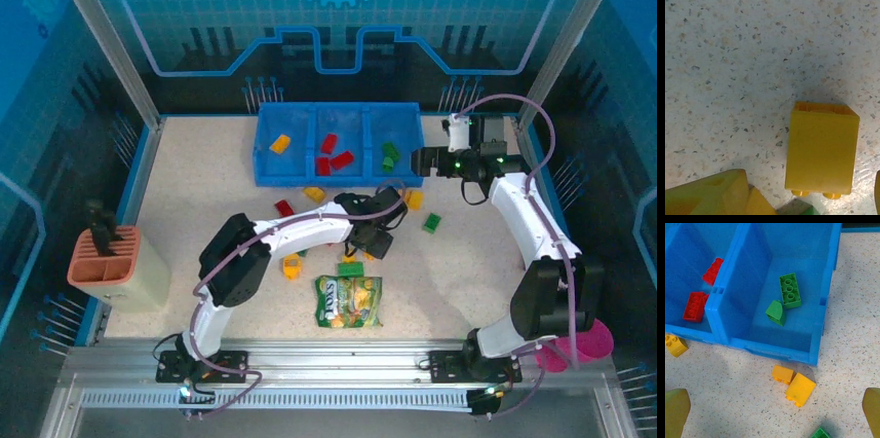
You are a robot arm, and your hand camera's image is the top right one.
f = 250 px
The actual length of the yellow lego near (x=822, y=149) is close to 4.8 centimetres.
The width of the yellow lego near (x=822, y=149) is 3.1 centimetres.
